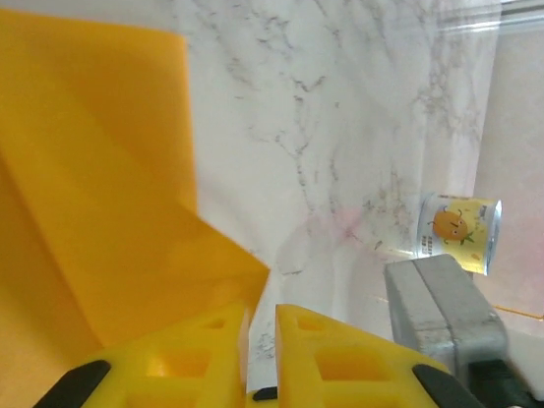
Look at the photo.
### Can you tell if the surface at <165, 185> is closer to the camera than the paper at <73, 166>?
Nope.

